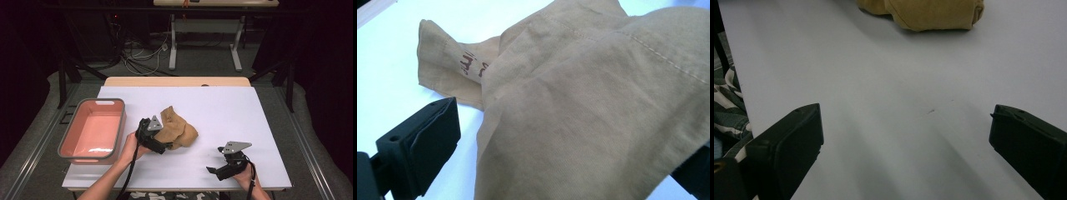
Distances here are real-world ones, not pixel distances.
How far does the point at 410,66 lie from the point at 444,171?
0.139 metres

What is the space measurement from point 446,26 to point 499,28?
0.074 meters

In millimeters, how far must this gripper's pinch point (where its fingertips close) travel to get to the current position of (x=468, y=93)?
110

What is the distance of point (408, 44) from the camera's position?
0.233 meters

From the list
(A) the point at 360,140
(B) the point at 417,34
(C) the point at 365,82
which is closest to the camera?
(A) the point at 360,140

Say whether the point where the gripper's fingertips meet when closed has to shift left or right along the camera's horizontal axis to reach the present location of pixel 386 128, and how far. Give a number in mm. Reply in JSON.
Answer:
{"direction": "left", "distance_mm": 156}

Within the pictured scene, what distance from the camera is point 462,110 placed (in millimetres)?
181

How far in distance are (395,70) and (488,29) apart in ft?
0.400

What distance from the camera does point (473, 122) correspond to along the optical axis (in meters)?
0.174

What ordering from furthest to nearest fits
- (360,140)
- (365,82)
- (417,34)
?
(417,34) > (365,82) > (360,140)

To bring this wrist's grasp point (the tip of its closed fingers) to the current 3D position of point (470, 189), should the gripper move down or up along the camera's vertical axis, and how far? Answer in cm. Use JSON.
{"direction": "down", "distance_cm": 7.1}

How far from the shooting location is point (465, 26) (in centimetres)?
23.9

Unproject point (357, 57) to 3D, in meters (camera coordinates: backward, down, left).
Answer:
(-0.229, -0.054, 0.225)

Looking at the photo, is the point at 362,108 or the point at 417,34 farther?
the point at 417,34

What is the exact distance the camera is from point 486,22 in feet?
0.783

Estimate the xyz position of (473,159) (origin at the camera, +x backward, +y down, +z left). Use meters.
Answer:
(-0.157, 0.052, 0.053)

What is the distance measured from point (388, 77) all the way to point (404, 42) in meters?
0.055

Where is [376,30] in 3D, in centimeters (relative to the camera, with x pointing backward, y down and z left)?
(-25.2, -9.8, 22.2)

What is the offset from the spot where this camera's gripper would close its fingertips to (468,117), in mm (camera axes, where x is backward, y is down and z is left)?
(-65, 15, 73)

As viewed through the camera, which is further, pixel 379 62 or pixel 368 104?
pixel 379 62

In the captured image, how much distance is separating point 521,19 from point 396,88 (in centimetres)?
16.9

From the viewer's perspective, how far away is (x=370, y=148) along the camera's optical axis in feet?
0.559

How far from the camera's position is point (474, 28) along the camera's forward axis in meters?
0.235

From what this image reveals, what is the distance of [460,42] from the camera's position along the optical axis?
227 mm

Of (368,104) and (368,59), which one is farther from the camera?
(368,59)

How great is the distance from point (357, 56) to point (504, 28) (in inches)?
7.58

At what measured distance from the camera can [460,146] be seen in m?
0.164
